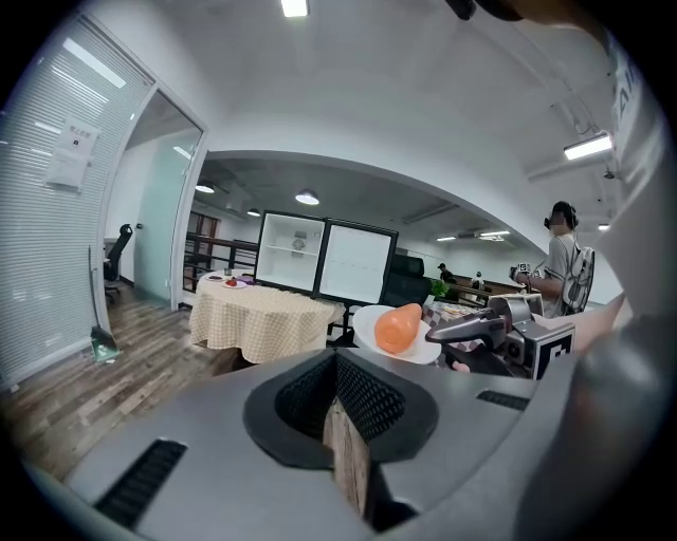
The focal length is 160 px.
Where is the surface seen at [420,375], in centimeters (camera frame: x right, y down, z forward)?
(4.1, 5.2, 6.6)

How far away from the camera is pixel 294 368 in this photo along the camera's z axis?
78 mm

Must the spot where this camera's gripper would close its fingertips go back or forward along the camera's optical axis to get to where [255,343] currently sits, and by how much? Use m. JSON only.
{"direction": "forward", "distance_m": 0.471}

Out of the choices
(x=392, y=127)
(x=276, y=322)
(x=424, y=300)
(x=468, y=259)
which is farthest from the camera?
(x=468, y=259)

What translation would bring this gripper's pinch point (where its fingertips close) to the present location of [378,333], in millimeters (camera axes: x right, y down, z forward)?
(33, 10, 43)

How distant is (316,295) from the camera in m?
0.837

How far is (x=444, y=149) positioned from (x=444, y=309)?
191.9 cm

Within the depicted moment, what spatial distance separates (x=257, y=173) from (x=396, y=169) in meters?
3.398

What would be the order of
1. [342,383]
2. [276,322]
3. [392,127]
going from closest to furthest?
[342,383], [276,322], [392,127]

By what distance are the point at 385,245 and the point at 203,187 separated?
15.164ft

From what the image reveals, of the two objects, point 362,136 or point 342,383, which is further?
point 362,136

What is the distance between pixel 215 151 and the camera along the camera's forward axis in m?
1.434

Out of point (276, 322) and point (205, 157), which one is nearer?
point (276, 322)

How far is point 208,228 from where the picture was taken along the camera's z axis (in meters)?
4.919

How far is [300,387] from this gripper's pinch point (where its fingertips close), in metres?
0.049

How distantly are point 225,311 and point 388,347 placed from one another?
2.260 feet

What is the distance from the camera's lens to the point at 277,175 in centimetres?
338.4

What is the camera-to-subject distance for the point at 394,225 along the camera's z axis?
15.495 ft

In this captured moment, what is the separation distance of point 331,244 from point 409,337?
28.22 inches

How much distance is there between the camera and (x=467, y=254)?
4894mm

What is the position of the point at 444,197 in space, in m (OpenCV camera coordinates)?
(1.371, -0.956, 1.720)

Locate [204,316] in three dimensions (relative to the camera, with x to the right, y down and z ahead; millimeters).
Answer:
(-666, 227, 646)

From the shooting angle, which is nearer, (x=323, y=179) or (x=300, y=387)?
(x=300, y=387)

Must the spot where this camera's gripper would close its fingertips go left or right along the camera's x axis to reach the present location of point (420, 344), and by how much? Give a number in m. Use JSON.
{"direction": "right", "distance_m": 0.093}

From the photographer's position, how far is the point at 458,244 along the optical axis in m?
4.904

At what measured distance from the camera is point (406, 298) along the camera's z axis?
3.792 ft

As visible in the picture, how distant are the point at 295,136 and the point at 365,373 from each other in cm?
215.6
